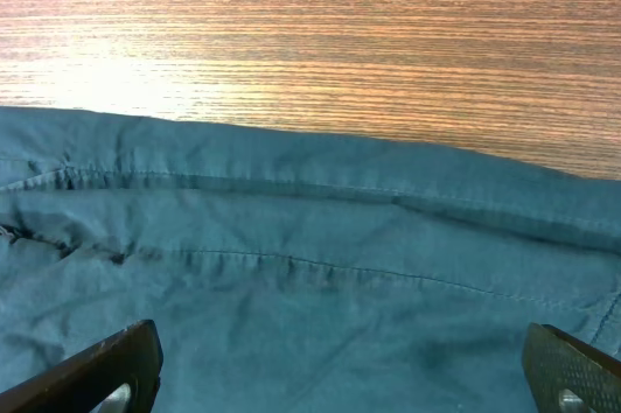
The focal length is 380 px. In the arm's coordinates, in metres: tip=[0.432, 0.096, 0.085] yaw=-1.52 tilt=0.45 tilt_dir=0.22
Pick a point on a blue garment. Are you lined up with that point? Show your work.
Blue garment: pixel (342, 265)
Going straight down, the gripper lands at: (365, 277)
Error right in the image ~ -0.011 m
Error up in the image ~ 0.006 m
Image right, in the arm's axes = (cos(yaw), sin(yaw)) = (cos(-1.52), sin(-1.52)) = (0.051, -0.999)
Image up, in the arm's axes = (-sin(yaw), cos(yaw)) = (0.999, 0.051)
Move = error right * image right + error up * image up = -0.011 * (0.051, -0.999) + 0.006 * (0.999, 0.051) = (0.005, 0.011) m
Target = tip + move = (0.432, 0.096) + (0.005, 0.011) = (0.437, 0.107) m
Length of the move = sqrt(0.005**2 + 0.011**2) = 0.012 m
Lined up (within 0.02 m)? 0.012 < 0.02, so yes
